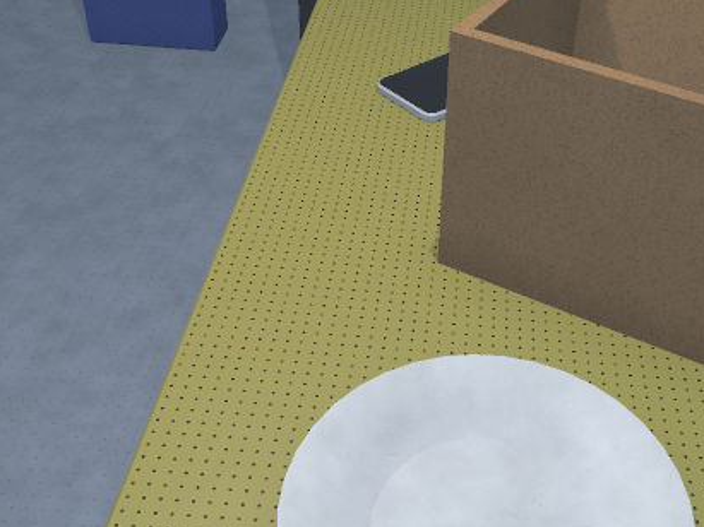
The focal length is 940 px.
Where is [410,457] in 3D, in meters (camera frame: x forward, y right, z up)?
(0.502, 0.031, -0.101)

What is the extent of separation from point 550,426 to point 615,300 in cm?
9.9

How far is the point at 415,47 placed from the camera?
0.862 m

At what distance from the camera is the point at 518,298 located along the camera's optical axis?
0.599 metres

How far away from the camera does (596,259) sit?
550 millimetres

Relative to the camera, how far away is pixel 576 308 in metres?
0.582

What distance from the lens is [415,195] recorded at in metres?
0.685

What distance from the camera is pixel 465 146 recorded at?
0.558 meters

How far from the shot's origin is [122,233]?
1.635 m

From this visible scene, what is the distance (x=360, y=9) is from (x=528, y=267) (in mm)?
434

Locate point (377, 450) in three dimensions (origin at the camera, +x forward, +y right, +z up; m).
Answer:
(0.500, 0.014, -0.097)

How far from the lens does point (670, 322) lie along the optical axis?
546 mm

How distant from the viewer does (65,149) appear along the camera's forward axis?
6.002 feet

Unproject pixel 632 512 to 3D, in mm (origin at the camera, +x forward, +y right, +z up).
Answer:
(462, 139, -124)
